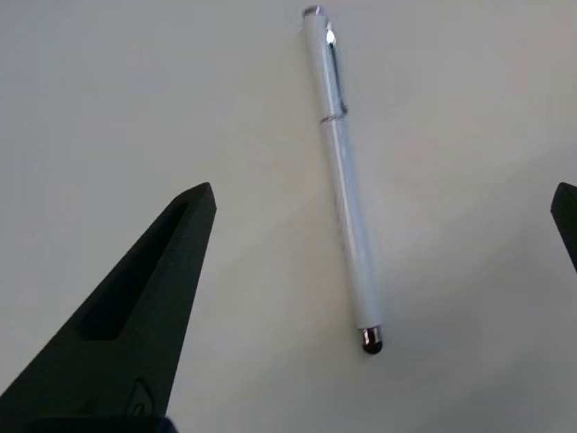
The depth of the point at column 398, row 264 is 17.6 centimetres.
The depth of the pen at column 342, row 170 is 18.2 centimetres.
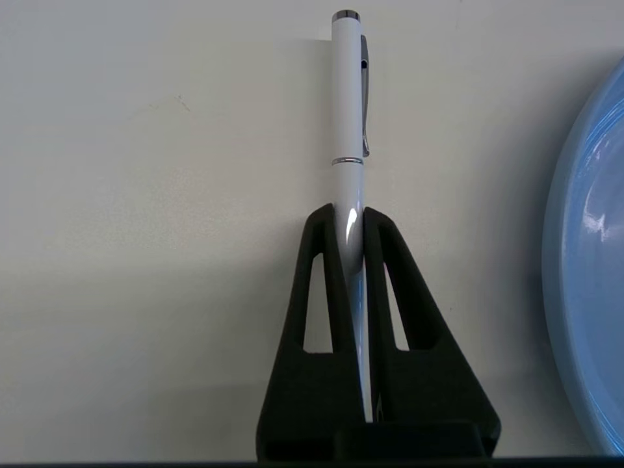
The depth of the pen at column 348, row 130 is 11.9 centimetres.
The depth of the point at column 430, row 32 is 15.2 centimetres.
